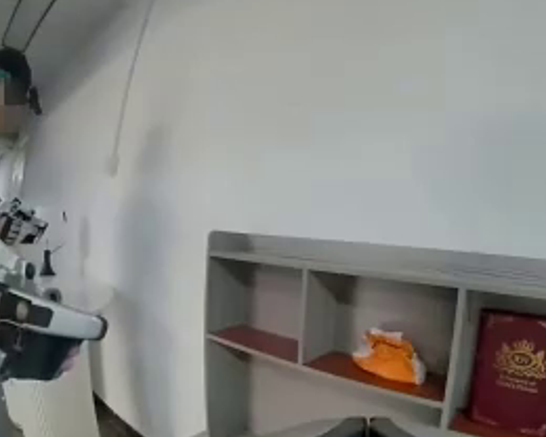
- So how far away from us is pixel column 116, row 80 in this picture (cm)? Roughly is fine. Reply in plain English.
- Pixel column 116, row 80 has a depth from the camera of 184cm.
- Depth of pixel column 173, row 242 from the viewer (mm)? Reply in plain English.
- The depth of pixel column 173, row 242 is 1193mm.
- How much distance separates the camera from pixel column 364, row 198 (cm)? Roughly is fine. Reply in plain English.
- Pixel column 364, row 198 sits 71cm from the camera.
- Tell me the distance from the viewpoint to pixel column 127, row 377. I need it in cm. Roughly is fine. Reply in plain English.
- Pixel column 127, row 377 sits 142cm from the camera.
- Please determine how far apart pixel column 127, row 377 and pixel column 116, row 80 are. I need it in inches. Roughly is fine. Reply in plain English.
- A straight line from pixel column 127, row 377 to pixel column 116, row 80 would be 63in long.
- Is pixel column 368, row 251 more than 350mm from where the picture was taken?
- yes
